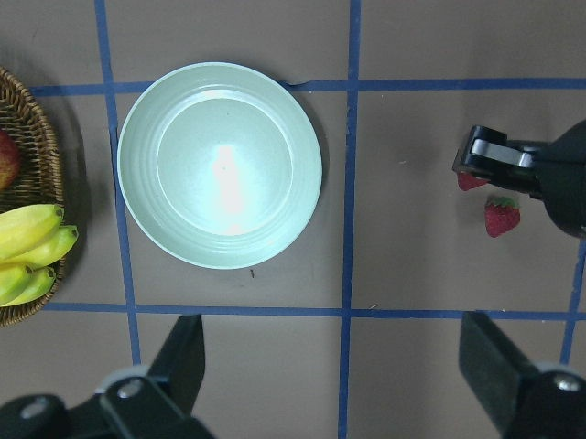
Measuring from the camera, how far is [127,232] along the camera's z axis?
0.45m

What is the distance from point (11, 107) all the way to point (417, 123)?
15.58 inches

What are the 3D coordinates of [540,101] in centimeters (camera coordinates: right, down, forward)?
(22.6, -11.0, 40.2)

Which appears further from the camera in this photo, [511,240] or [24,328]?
[24,328]

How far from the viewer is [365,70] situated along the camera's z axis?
402 mm

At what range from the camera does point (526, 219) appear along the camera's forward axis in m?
0.43

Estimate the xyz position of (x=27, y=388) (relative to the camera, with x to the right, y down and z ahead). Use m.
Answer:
(-0.327, 0.204, 0.510)

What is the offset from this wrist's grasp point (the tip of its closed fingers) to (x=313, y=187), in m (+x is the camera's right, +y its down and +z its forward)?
(0.001, -0.068, 0.254)

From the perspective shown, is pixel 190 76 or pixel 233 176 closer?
pixel 190 76

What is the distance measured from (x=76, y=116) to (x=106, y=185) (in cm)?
7.3

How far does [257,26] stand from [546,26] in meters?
0.26

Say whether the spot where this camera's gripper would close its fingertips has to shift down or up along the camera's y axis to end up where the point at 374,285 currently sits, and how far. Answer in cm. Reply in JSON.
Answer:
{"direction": "down", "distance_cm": 3.3}

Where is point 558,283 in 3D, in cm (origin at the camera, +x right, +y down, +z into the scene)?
(26.8, 6.9, 44.4)

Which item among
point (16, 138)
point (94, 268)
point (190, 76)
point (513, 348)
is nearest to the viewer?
point (513, 348)

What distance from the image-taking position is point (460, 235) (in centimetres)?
43.7

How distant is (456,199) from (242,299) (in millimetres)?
247

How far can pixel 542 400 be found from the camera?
9.3 cm

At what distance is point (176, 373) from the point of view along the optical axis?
4.48 inches

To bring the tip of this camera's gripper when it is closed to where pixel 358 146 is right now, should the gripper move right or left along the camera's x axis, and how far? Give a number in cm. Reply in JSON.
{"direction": "right", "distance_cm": 4.5}

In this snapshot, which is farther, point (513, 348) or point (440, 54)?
point (440, 54)

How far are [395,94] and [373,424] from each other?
1.214 feet

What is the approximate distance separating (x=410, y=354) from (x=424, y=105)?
266 mm

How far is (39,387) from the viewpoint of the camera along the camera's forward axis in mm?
508

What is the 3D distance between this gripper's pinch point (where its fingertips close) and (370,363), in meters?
0.35

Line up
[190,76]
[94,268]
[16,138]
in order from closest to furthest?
[190,76] → [16,138] → [94,268]

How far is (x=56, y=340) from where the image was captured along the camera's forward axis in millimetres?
491

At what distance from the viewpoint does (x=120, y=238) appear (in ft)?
1.49
